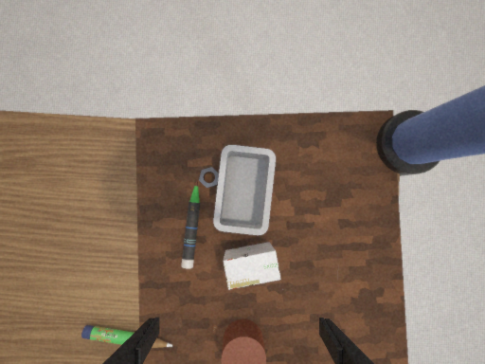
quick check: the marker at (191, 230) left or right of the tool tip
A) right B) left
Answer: B
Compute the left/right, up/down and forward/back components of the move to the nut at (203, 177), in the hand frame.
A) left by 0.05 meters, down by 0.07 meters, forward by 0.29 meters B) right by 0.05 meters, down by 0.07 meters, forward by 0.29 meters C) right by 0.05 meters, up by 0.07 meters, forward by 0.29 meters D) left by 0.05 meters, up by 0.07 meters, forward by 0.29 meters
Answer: D
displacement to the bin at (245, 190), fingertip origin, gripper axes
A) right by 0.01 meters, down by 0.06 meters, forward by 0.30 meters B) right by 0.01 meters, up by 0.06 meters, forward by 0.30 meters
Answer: B
